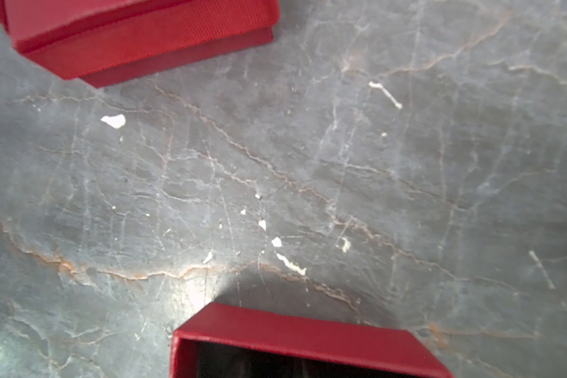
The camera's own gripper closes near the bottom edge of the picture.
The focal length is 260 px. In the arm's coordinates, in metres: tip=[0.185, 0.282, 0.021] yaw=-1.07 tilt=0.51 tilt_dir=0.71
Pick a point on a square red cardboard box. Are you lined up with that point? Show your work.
Square red cardboard box: pixel (106, 37)
Going straight down, the gripper lands at: (277, 349)
Error right in the image ~ -0.053 m
Error up in the image ~ 0.105 m
Image right, in the arm's axes = (cos(yaw), sin(yaw)) = (cos(-1.07), sin(-1.07)) = (0.480, -0.877)
Image up, in the arm's axes = (-sin(yaw), cos(yaw)) = (0.877, 0.480)
Move = error right * image right + error up * image up = -0.053 * (0.480, -0.877) + 0.105 * (0.877, 0.480) = (0.067, 0.097) m
Goal = tip + move = (0.185, 0.282) + (0.067, 0.097) = (0.252, 0.379) m
Length of the move = sqrt(0.067**2 + 0.097**2) = 0.118 m
Lined up (within 0.02 m)? 0.118 >= 0.02, so no
